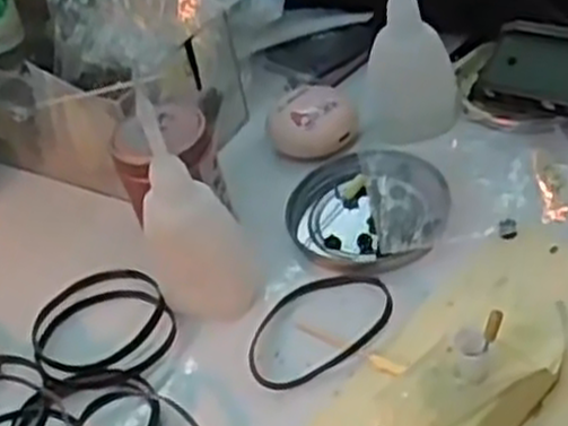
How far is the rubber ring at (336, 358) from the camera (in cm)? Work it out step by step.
Endpoints: (249, 369), (387, 287)
Actual size ≈ 7.0 cm
Size in the image = sqrt((387 - 249)^2 + (369 - 287)^2) = 161 px
Focal length ≈ 910 px
Distance from the camera = focal length * actual size / size in the image = 910 * 7.0 / 161 = 39.6 cm
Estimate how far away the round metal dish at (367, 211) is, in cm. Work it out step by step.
Endpoints: (285, 211), (449, 211)
Actual size ≈ 8.1 cm
Size in the image = 449 - 285 = 164 px
Distance from the camera = focal length * actual size / size in the image = 910 * 8.1 / 164 = 44.9 cm
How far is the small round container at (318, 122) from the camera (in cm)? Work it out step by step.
Endpoints: (266, 122), (358, 122)
Actual size ≈ 4.9 cm
Size in the image = 358 - 266 = 92 px
Distance from the camera = focal length * actual size / size in the image = 910 * 4.9 / 92 = 48.5 cm
